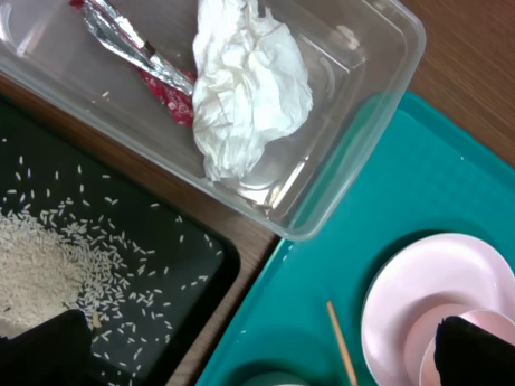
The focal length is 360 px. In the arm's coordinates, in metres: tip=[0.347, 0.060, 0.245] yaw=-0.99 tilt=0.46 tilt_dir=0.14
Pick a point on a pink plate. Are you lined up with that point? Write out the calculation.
Pink plate: at (448, 270)
Where the gripper would land: (208, 226)
Gap right in the picture ≈ 0.253 m
Gap up in the picture ≈ -0.049 m
Picture right, in the arm's axes = (cos(yaw), sin(yaw)) = (cos(-0.99), sin(-0.99)) = (0.549, -0.836)
Picture up, in the arm's axes = (-sin(yaw), cos(yaw)) = (0.836, 0.549)
Move = gap right × picture right + gap up × picture up = 0.253 × (0.549, -0.836) + (-0.049) × (0.836, 0.549) = (0.098, -0.238) m
Target = tip + move = (0.347, 0.060) + (0.098, -0.238) = (0.445, -0.178) m
Distance to move = √(0.098² + (-0.238)²) = 0.257 m
Lined up (within 0.02 m)? 0.257 ≥ 0.02, so no
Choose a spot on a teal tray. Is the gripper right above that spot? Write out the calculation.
Teal tray: at (436, 186)
Where the gripper would land: (208, 226)
Gap right in the picture ≈ 0.239 m
Gap up in the picture ≈ 0.040 m
Picture right, in the arm's axes = (cos(yaw), sin(yaw)) = (cos(-0.99), sin(-0.99)) = (0.549, -0.836)
Picture up, in the arm's axes = (-sin(yaw), cos(yaw)) = (0.836, 0.549)
Move = gap right × picture right + gap up × picture up = 0.239 × (0.549, -0.836) + 0.040 × (0.836, 0.549) = (0.165, -0.178) m
Target = tip + move = (0.347, 0.060) + (0.165, -0.178) = (0.512, -0.118) m
Distance to move = √(0.165² + (-0.178)²) = 0.243 m
Lined up (within 0.02 m)? 0.243 ≥ 0.02, so no
